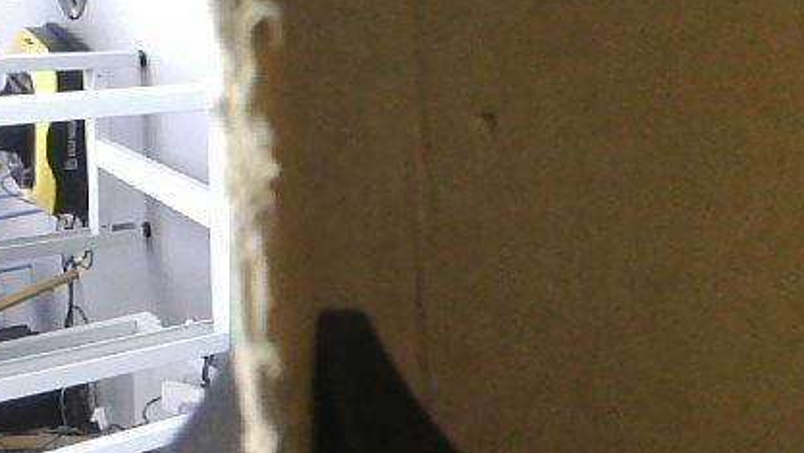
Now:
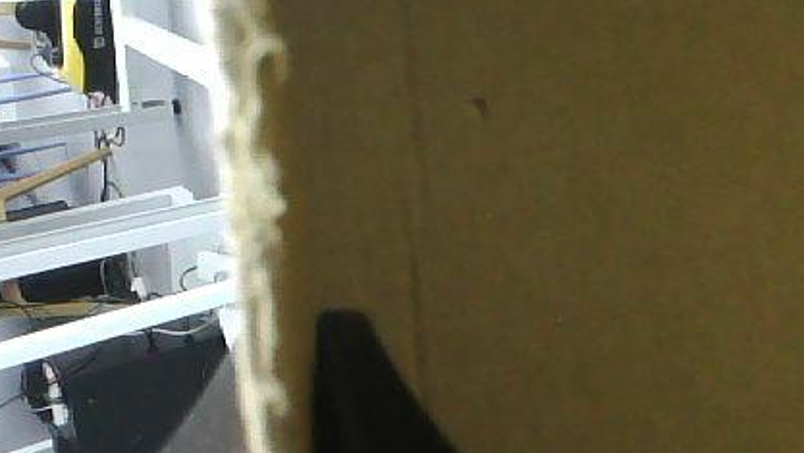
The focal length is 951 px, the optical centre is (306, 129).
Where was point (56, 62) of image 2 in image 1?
[27, 183]
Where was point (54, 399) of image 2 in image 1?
out of view
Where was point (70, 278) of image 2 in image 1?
[28, 409]
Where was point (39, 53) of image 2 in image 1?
[10, 173]
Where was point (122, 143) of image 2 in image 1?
[90, 266]
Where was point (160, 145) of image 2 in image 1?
[129, 269]
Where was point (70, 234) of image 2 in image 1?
[31, 362]
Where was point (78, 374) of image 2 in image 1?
out of view
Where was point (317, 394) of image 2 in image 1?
on the gripper
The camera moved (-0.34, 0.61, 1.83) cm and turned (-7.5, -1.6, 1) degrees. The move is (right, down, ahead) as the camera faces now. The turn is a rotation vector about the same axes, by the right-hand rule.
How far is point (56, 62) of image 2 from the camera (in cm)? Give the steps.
In image 1: (27, 183)
Lens distortion: small
With the camera's turn undone = (27, 183) rotated by (7.5, 1.6, -1) degrees = (55, 63)
Disparity in x = 55 - 56 = -1 px, too small to triangulate
Depth by eye: about 381.4 cm
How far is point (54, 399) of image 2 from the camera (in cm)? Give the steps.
In image 1: out of view, so can't triangulate
Depth by eye: about 219.0 cm
